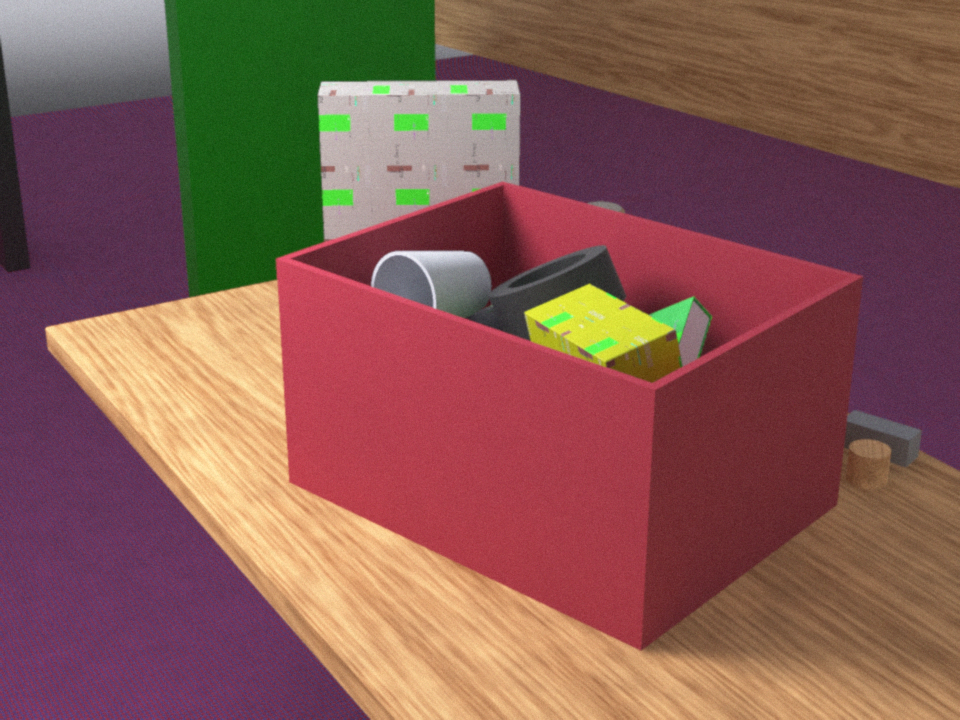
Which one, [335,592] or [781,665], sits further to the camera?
[335,592]

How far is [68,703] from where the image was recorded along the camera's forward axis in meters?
2.345

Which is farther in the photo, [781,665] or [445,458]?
[445,458]

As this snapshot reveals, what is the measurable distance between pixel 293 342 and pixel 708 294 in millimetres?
377

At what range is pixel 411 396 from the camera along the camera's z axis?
1.225 m

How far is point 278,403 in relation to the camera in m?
1.532

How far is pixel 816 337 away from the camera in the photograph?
1.217 m

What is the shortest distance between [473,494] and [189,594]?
5.039 ft

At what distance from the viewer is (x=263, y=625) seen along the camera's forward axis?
100.04 inches

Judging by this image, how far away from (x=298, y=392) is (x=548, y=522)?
11.34 inches

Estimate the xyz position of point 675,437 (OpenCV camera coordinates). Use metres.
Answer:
(0.143, 0.057, 1.087)

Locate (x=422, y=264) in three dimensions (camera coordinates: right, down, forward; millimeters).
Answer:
(-50, -83, 1291)

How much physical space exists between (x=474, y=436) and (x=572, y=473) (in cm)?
9.9

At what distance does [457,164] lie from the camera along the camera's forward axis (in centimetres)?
151.3

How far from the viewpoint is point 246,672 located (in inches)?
95.24

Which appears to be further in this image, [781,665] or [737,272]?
[737,272]

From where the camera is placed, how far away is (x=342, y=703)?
2.345 meters

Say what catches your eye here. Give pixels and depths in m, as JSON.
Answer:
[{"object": "block", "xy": [885, 434], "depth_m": 1.409}]
